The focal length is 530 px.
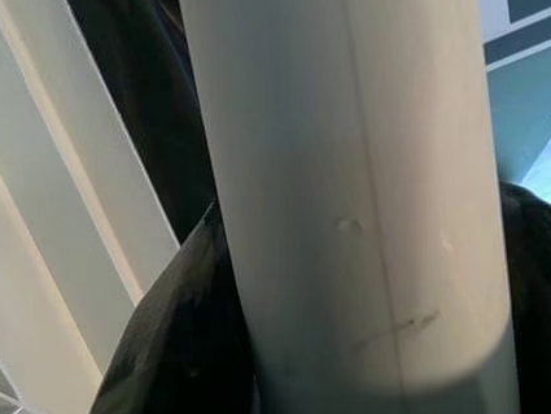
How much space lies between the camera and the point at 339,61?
0.054 metres

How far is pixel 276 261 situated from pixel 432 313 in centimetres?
1.8

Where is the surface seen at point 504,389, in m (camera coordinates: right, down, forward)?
(0.027, 0.021, 0.060)

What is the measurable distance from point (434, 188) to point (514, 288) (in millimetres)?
21

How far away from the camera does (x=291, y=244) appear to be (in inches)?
2.32

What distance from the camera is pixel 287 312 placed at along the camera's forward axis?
0.202ft

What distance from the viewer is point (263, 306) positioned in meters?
0.063

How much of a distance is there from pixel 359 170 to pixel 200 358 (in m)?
0.027

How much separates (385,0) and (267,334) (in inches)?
1.58

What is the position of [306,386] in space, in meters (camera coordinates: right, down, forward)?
(0.004, 0.021, 0.062)

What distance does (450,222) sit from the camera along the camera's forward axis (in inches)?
2.21

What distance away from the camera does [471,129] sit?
0.186 feet

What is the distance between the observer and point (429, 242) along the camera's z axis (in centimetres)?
5.6

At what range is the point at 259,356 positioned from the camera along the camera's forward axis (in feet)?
0.215

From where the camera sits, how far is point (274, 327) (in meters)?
0.063

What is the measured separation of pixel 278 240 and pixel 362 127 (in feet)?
0.052

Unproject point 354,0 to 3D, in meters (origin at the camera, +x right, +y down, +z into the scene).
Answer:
(0.008, -0.022, 0.053)

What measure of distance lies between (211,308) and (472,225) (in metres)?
0.031
